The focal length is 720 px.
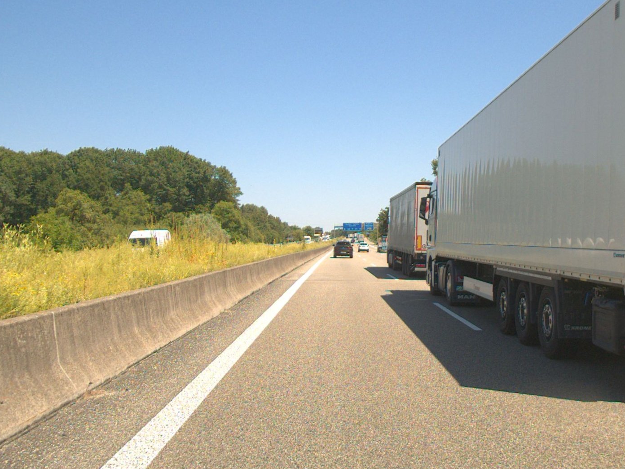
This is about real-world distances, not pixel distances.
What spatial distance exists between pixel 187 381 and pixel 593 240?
4.76m

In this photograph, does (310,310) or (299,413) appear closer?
(299,413)

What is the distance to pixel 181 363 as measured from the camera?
919 centimetres

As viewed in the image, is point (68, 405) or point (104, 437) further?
point (68, 405)

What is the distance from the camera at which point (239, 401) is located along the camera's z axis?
22.9ft

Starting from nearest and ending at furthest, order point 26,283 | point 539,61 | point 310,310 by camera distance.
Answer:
1. point 26,283
2. point 539,61
3. point 310,310

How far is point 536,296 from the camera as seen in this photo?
35.0ft

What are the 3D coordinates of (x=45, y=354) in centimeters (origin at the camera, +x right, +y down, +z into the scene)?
(-241, 103, 669)

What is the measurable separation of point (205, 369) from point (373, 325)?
5269mm

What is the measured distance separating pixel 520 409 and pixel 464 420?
29.8 inches

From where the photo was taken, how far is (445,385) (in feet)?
25.4

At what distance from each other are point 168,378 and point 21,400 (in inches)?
91.5

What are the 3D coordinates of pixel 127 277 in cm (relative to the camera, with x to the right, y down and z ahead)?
(-295, 66, 1176)

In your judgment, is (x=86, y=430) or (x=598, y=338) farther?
(x=598, y=338)

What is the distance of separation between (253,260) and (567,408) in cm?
1901

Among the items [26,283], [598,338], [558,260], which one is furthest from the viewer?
[558,260]

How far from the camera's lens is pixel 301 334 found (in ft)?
40.2

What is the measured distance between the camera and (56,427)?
6087 mm

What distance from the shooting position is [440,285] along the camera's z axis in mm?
19789

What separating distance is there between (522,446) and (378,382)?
2.68 metres

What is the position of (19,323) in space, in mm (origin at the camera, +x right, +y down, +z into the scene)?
(-2451, 713, 6244)

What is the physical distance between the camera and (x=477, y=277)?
15954mm

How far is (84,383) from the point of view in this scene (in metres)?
7.19
